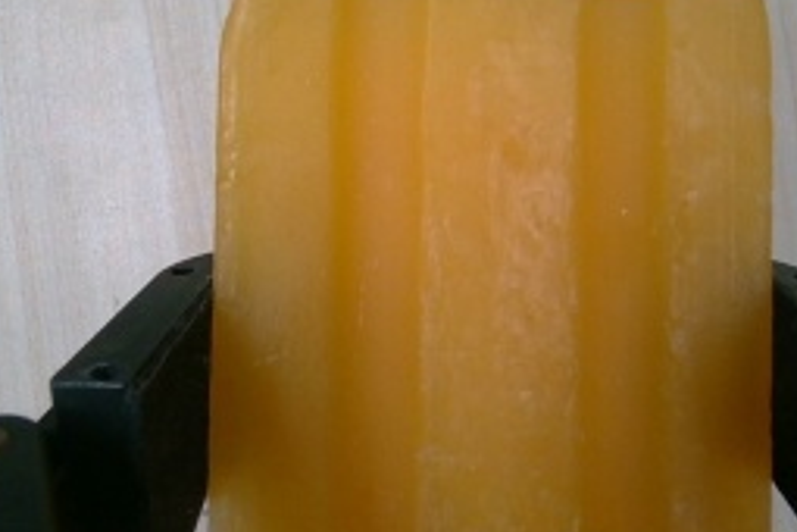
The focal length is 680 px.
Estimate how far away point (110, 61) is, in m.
0.168
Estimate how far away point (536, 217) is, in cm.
7.5
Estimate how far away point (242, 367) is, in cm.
7.7
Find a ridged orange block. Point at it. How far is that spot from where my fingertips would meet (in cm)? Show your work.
Where the fingertips would meet: pixel (468, 280), depth ≈ 11.2 cm
Ridged orange block: pixel (492, 280), depth ≈ 7.5 cm
Ahead = object depth - fingertip depth = 7.5 - 11.2 = -3.7 cm
Right of the fingertips ≈ 0.0 cm
Down from the fingertips ≈ -0.2 cm
Straight-line distance = √(ahead² + right² + down²) = √((-3.7)² + 0.0² + (-0.2)²) = 3.7 cm
